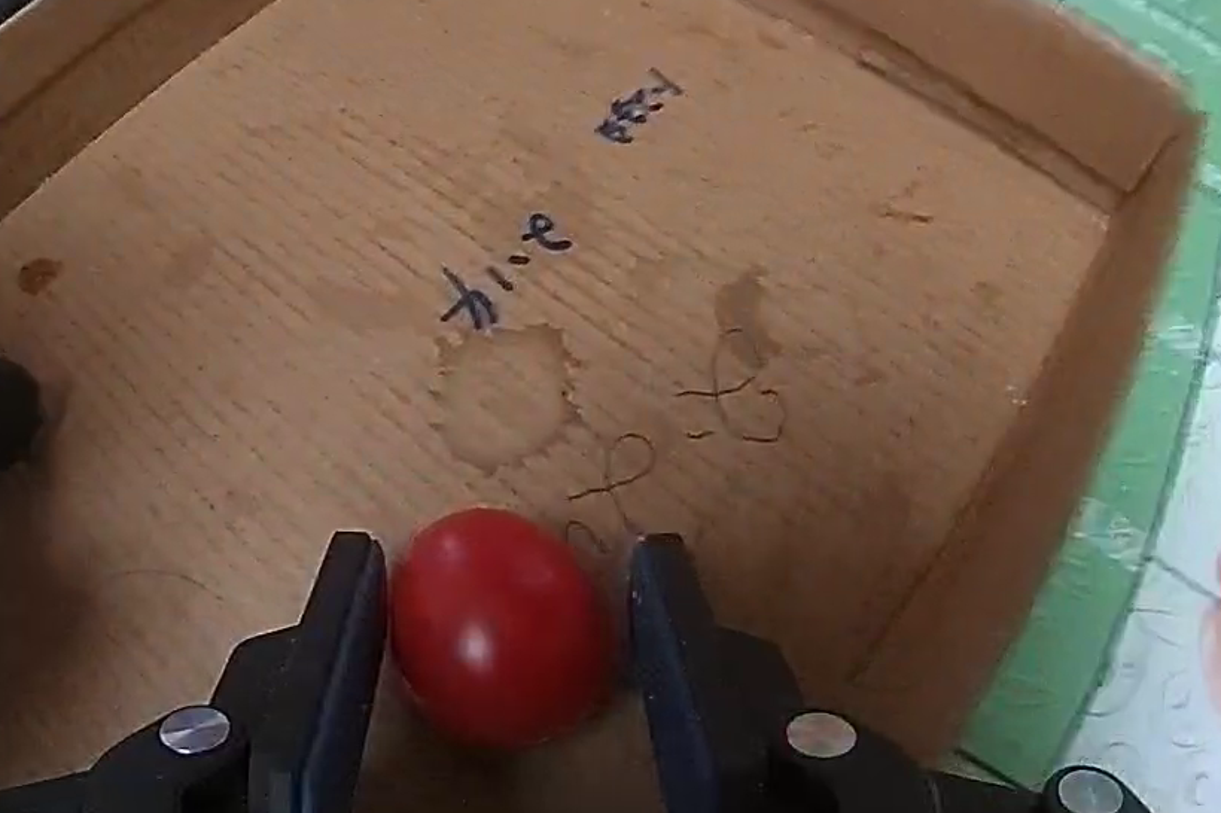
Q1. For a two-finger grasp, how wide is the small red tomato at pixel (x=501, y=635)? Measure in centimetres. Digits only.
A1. 2.5

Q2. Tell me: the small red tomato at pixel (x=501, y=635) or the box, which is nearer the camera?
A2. small red tomato

